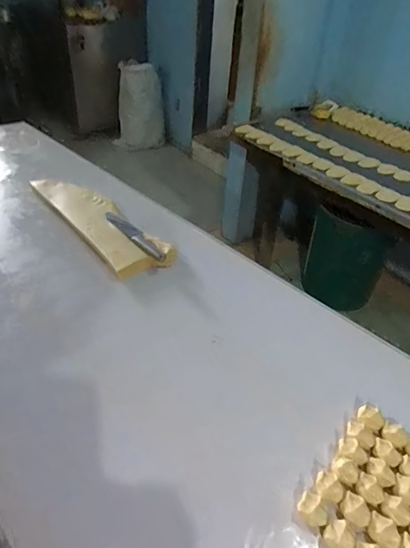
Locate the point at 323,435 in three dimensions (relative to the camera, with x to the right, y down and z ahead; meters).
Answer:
(0.213, 0.288, 0.736)

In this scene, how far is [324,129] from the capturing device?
2.170m

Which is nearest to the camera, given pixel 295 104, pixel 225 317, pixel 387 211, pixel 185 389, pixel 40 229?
pixel 185 389

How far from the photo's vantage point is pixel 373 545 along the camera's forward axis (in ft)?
1.885

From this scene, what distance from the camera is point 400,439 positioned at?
2.365 feet

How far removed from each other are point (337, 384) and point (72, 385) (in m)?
0.514

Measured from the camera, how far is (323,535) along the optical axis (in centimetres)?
58.9

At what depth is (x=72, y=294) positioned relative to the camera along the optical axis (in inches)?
39.35

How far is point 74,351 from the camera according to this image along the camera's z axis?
83.1 centimetres

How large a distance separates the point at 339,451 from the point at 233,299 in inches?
17.85

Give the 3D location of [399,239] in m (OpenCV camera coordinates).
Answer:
(0.953, -0.171, 2.010)

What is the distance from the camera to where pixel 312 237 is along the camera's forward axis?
232.5cm

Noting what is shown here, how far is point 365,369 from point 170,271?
0.527 m

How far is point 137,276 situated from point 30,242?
348 mm

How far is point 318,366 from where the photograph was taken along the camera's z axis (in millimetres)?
849

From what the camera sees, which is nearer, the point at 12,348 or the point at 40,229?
the point at 12,348

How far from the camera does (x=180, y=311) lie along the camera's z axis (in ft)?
3.143

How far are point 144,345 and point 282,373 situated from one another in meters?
0.293

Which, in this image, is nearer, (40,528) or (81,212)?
(40,528)

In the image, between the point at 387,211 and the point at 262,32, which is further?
the point at 262,32

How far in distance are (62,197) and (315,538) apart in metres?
1.128

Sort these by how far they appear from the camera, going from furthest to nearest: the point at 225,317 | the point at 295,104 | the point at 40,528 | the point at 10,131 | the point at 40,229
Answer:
the point at 295,104 → the point at 10,131 → the point at 40,229 → the point at 225,317 → the point at 40,528

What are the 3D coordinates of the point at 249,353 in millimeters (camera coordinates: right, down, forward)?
(96, 168, 874)
